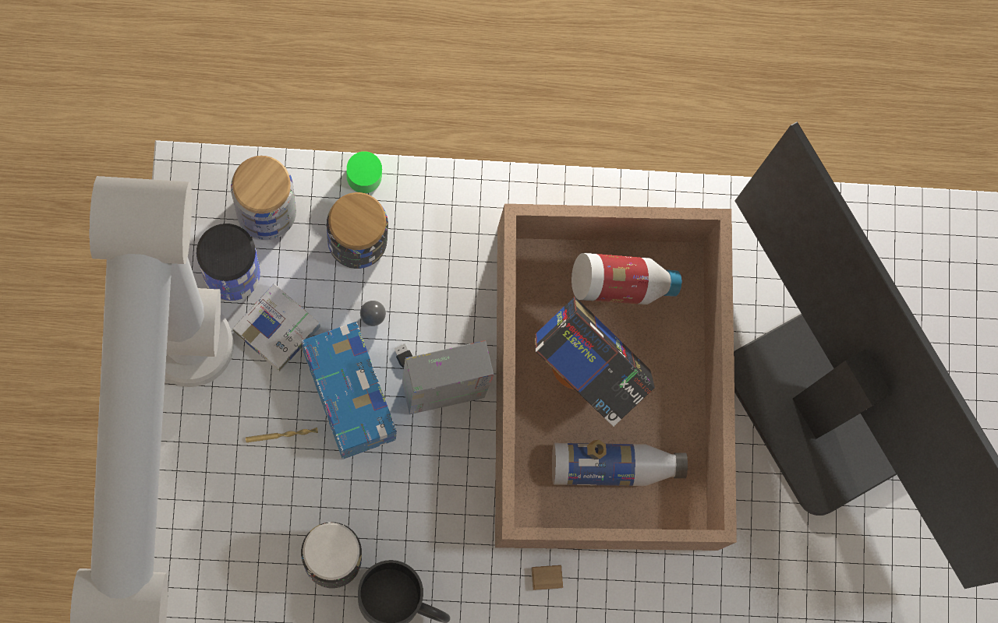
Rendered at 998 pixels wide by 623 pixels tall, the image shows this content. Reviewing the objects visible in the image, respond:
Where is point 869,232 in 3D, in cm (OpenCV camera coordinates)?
(44.7, -9.5, 249.1)

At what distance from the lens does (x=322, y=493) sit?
7.831ft

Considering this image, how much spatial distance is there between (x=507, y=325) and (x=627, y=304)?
0.648 feet

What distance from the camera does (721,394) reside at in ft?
7.630

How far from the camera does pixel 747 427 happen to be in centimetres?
243.5

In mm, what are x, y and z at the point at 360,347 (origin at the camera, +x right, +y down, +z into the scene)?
(-157, 41, 2341)

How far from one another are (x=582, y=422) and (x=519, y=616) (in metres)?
0.237

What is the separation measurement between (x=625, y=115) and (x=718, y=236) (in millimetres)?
1089

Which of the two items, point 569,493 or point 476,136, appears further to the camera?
point 476,136

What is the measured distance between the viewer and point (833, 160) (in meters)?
3.439

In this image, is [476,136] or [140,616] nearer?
[140,616]

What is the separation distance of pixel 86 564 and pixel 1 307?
43.3cm

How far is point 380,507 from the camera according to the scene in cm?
238.8

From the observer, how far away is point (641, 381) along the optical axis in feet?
7.511

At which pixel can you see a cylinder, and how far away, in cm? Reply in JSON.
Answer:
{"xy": [364, 172], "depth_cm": 242.6}

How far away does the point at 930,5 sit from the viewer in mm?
3502

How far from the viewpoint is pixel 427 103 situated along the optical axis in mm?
3410

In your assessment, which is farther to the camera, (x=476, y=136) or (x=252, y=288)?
(x=476, y=136)
